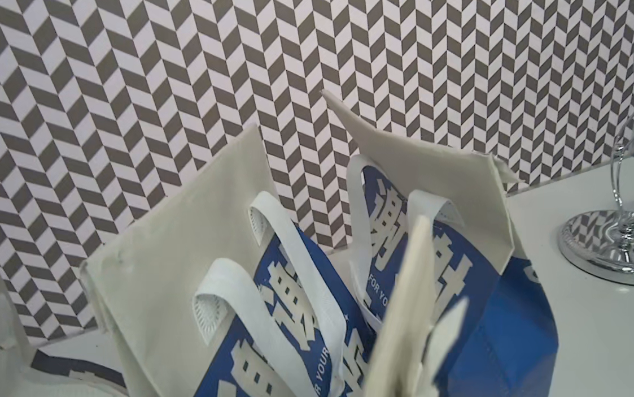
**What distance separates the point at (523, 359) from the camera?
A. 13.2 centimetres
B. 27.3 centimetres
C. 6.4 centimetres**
B. 27.3 centimetres

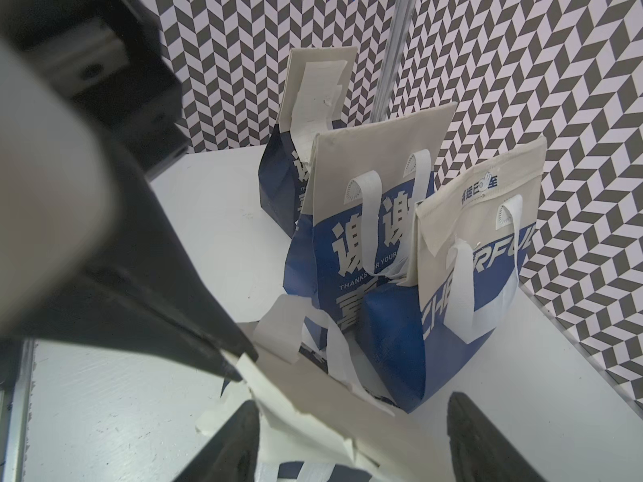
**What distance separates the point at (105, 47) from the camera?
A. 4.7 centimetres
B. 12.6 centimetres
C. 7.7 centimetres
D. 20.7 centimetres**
C. 7.7 centimetres

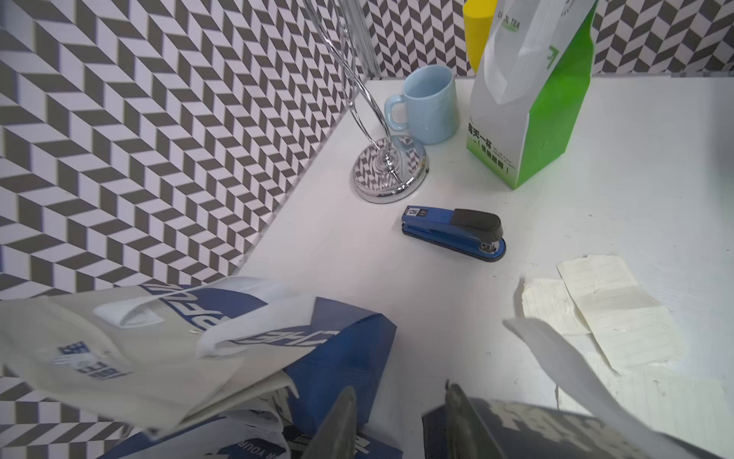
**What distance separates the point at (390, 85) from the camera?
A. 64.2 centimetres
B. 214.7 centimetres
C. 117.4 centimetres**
A. 64.2 centimetres

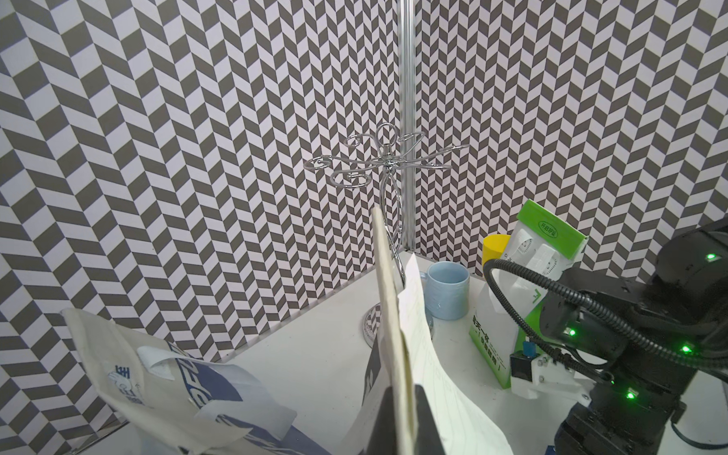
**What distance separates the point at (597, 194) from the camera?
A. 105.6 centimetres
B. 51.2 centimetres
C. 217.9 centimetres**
B. 51.2 centimetres

